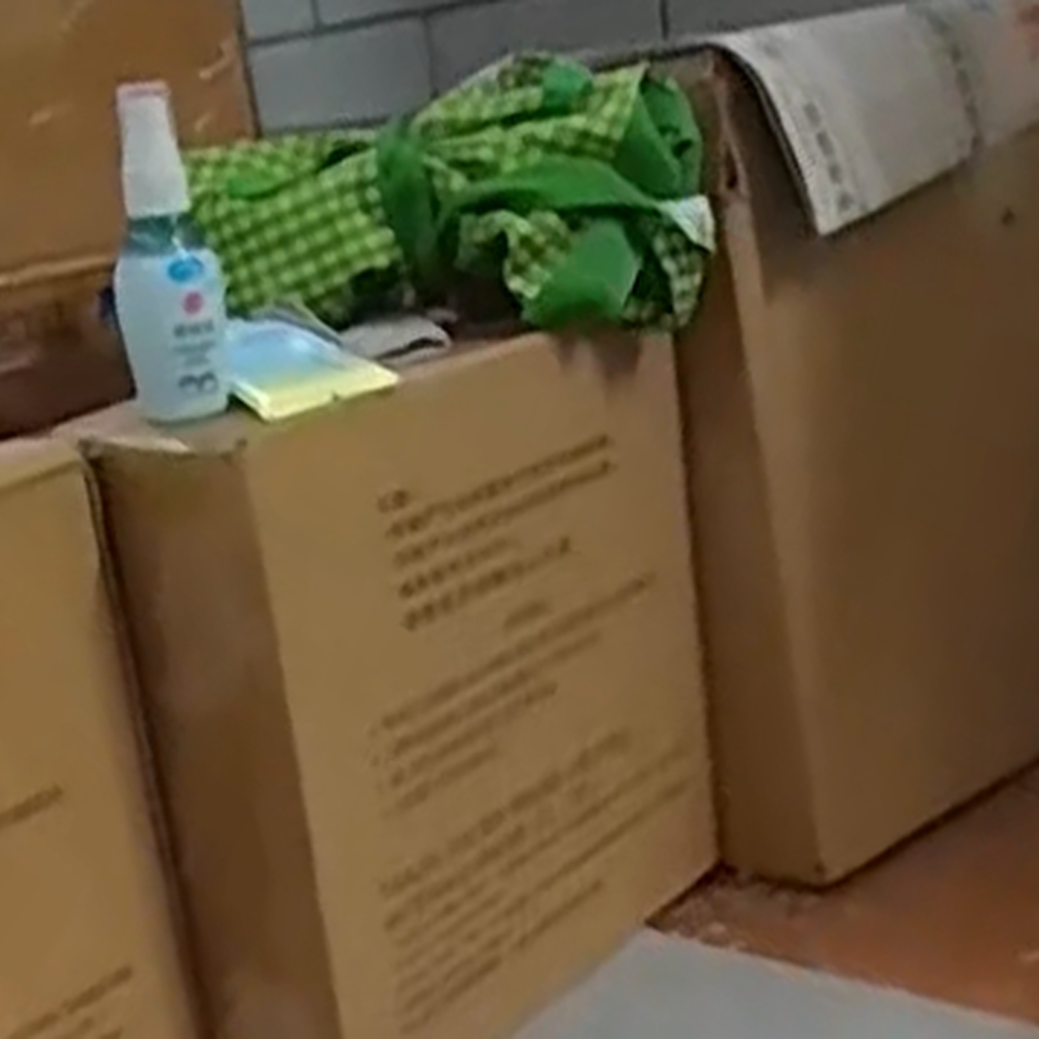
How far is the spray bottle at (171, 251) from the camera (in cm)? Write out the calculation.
Edges: (156, 80), (178, 423)
Physical size ≈ 12.5 cm
Size in pixels = √((178 − 156)² + (423 − 80)²) = 344 px
Focal length ≈ 1900 px
Distance = focal length × physical size / size in pixels = 1900 × 12.5 / 344 = 69.0 cm
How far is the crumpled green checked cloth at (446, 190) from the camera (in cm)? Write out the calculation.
Edges: (190, 190), (703, 190)
Physical size ≈ 21.4 cm
Size in pixels = 703 − 190 = 513 px
Distance = focal length × physical size / size in pixels = 1900 × 21.4 / 513 = 79.3 cm
